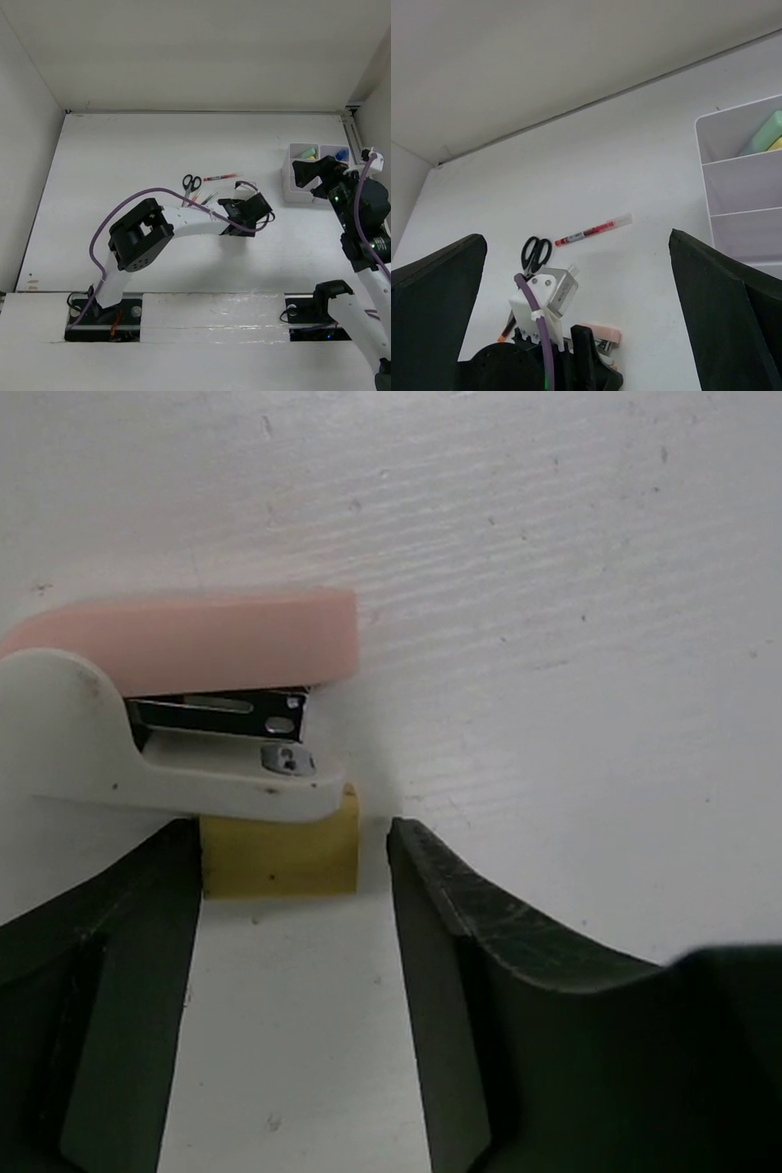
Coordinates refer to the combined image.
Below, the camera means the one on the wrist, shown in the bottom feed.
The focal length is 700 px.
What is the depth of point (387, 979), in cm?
16.7
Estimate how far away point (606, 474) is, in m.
0.14
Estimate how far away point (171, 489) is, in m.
0.13
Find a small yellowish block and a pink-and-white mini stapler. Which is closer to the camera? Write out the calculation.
Small yellowish block: at (276, 857), depth ≈ 14.1 cm
Pink-and-white mini stapler: at (175, 691), depth ≈ 11.8 cm
Depths: 11.8 < 14.1
Closer to the camera: pink-and-white mini stapler
